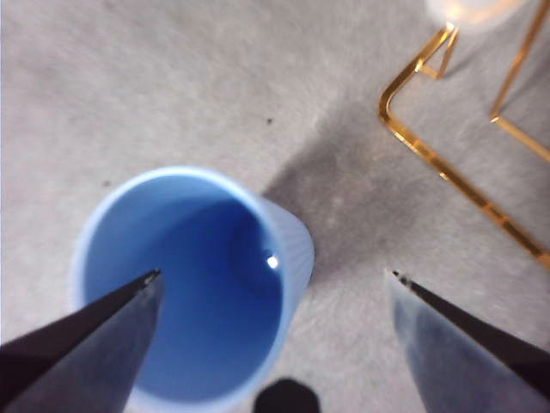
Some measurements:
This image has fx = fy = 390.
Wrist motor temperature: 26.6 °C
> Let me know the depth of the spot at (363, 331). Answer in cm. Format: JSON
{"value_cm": 21.8}
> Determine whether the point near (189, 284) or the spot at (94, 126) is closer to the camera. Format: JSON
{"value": "point near (189, 284)"}
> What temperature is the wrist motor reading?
26.6 °C
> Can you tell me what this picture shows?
A blue cup sits between the gripper's fingers on a mottled grey surface, with part of a gold-coloured wire frame and a pale object at the upper right.
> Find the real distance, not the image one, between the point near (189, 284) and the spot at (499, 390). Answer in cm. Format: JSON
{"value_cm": 14.8}
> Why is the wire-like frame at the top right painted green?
It's not green; it's gold or copper-coloured.
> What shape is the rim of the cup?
Round
